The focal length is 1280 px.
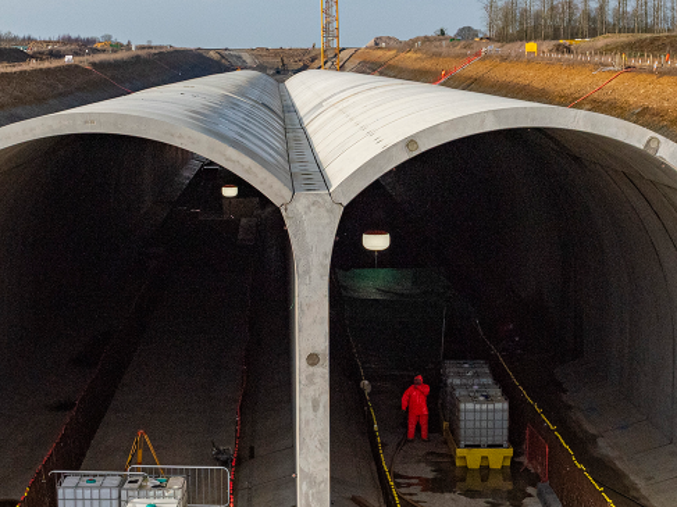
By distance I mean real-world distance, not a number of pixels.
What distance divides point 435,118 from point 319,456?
4.45 metres

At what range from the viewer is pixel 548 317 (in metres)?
26.7

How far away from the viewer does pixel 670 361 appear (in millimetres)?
19220

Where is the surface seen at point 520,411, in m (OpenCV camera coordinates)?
(2.89, 2.53, 20.38)

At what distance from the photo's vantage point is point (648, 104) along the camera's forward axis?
184 ft

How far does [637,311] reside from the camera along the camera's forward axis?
20925 millimetres

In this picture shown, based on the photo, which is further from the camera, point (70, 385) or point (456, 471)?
point (70, 385)

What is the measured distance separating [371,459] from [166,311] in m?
11.1

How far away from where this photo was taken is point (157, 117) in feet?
49.4

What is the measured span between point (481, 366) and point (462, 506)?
12.3ft

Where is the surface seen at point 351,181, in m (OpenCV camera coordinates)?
(0.13, -0.78, 14.02)

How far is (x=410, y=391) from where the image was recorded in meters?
20.3

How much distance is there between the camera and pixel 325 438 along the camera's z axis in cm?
1411

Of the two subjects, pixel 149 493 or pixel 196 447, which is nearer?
pixel 149 493

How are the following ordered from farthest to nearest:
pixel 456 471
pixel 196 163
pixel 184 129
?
pixel 196 163, pixel 456 471, pixel 184 129

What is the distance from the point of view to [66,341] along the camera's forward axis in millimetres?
25979

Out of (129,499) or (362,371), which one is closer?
(129,499)

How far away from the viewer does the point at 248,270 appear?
34.0 metres

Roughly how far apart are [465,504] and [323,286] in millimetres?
4972

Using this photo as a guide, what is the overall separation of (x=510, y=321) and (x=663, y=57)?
2181 inches

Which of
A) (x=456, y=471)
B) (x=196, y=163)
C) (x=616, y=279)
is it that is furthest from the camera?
(x=196, y=163)

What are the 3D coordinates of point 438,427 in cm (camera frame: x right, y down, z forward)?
(164, 287, 2106)

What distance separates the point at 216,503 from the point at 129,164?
79.4 feet
